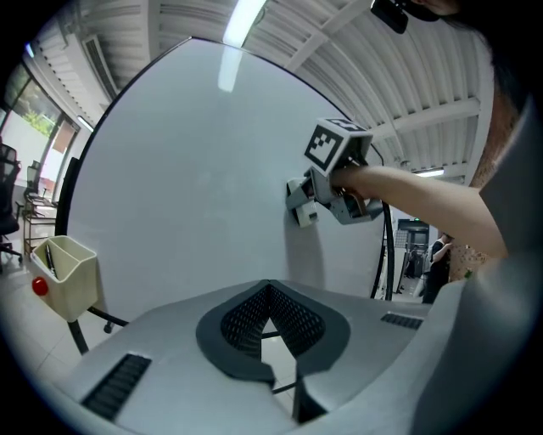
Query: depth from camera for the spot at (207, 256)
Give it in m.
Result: 0.219
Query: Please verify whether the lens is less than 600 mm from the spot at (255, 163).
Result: Yep.
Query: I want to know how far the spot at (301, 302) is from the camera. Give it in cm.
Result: 6.8
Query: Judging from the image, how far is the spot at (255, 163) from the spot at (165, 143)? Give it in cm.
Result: 19.4
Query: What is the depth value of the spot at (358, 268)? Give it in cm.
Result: 45.5
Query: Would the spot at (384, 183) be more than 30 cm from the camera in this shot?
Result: Nope.
